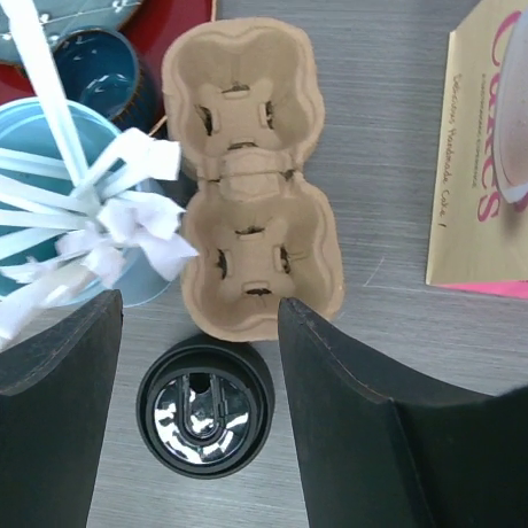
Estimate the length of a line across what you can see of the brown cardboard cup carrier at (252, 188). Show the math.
True span ≈ 21.1 cm
Endpoints: (233, 19), (269, 339)
Apparent span = √((269 − 233)² + (339 − 19)²) = 322 px
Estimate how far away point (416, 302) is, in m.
0.342
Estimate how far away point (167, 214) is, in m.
0.154
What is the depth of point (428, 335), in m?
0.338
